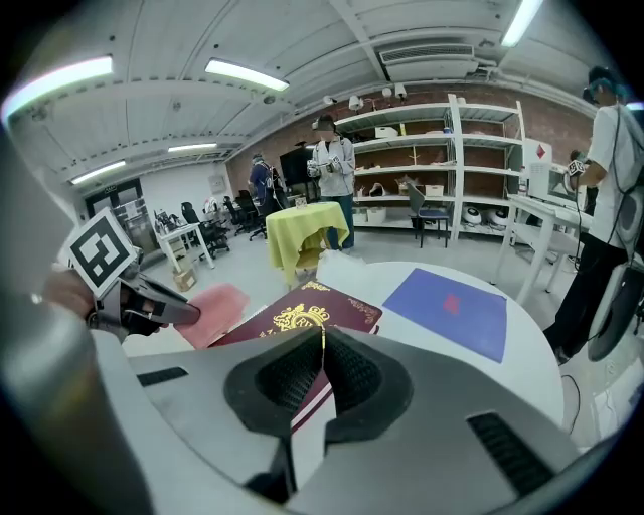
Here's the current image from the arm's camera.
Which sits in front relative to the camera, the cover near <293, 316> or the surface at <239, 147>?

The cover near <293, 316>.

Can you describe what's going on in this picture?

A gripper holds something over a round white table with a maroon item bearing gold decoration and a blue-purple sheet on it, while people stand around a bright room with shelves and other tables.

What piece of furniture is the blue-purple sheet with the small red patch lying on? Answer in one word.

Table

Work out how far the surface at <322, 317> is from the camera's viewpoint. Use cm.

19.9 cm.

What's the camera depth reading for the surface at <416, 227>? Use cm.

195.7 cm.

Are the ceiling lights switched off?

No, the ceiling lights are on.

